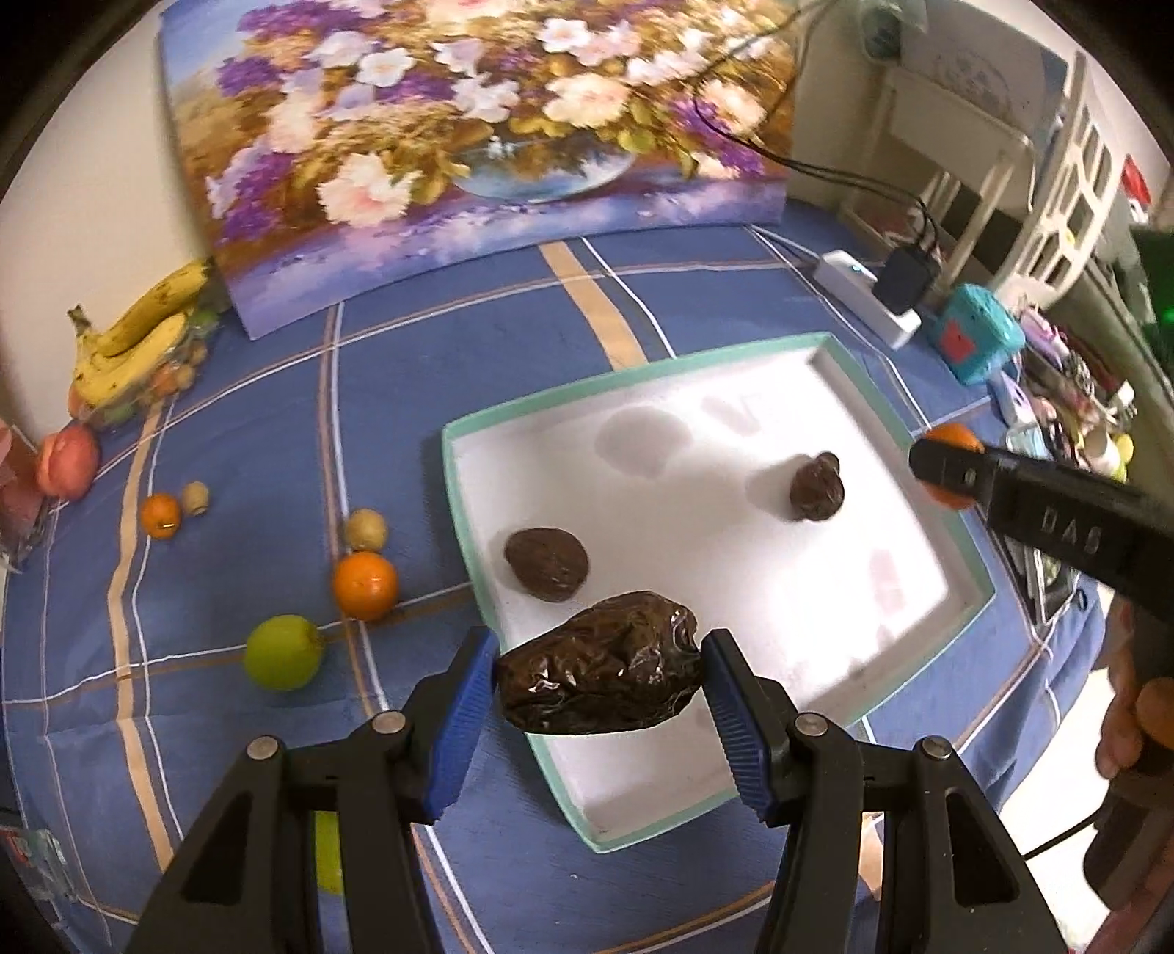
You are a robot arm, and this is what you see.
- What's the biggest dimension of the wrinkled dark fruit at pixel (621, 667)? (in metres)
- About 0.05 metres.
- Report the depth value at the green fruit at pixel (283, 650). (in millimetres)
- 179 millimetres or so.
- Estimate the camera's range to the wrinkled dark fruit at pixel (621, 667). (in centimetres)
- The depth is 10 centimetres.
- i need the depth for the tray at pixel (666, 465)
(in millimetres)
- Somewhere near 265 millimetres.
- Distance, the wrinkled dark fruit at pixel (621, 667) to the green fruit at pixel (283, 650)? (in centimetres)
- Approximately 18 centimetres.
